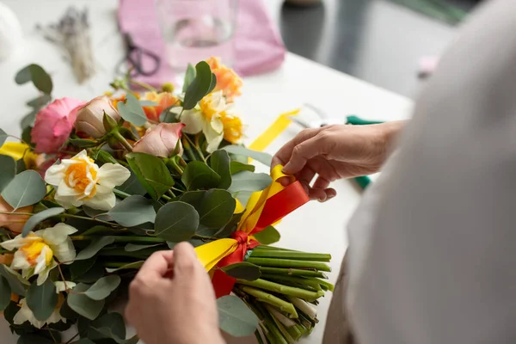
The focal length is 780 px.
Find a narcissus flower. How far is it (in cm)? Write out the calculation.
Pixel: (86, 181)
Edge pixels: (45, 180), (122, 183)
Size in the image = sqrt((122 - 45)**2 + (183 - 180)**2) = 77 px
True size ~ 8.5 cm
Distance = focal length * true size / size in the image = 780 * 8.5 / 77 = 86.1 cm
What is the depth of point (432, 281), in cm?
61.7
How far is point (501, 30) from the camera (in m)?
0.60
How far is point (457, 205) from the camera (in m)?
0.60
